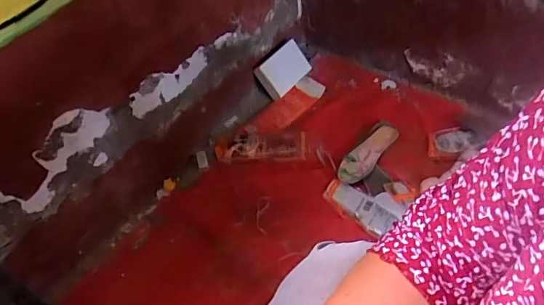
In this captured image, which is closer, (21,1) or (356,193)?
(21,1)

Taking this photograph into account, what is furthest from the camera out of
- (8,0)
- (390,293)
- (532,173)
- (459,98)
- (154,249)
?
(459,98)

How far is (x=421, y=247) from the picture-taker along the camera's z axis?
1.121 feet

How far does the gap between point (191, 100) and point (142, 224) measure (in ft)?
1.010

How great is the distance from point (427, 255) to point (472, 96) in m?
0.928

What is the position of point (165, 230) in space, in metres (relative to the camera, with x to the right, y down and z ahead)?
(-0.240, 0.176, 0.994)

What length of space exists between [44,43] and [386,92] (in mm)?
874

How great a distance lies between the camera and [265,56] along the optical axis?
4.040ft

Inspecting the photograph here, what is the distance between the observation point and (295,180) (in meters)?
1.049

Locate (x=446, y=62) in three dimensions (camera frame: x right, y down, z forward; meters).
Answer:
(0.441, -0.229, 1.116)

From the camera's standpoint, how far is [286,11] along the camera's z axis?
1.204 metres

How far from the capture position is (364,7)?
1203 mm

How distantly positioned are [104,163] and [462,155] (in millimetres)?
814

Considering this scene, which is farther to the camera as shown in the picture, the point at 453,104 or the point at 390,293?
the point at 453,104

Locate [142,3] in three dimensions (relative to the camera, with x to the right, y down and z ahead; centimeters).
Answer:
(-23.7, -27.3, 80.9)

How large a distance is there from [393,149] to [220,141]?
0.428m

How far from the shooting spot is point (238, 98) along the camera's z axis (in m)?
1.187

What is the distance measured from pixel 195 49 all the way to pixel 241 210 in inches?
14.76

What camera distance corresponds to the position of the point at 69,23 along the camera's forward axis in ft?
2.279

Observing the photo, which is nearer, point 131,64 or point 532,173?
point 532,173

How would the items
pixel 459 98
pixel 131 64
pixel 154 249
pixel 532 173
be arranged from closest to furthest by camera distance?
pixel 532 173 < pixel 131 64 < pixel 154 249 < pixel 459 98

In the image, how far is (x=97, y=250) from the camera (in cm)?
95.8

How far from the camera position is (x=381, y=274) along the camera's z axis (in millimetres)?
335
